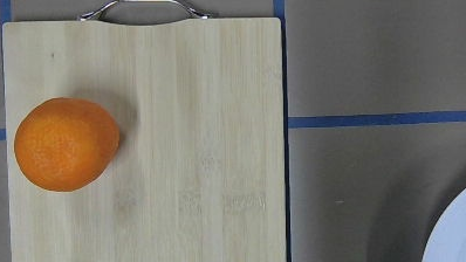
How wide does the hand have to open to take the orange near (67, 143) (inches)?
Around 3 in
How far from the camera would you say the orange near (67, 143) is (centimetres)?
Around 41 cm
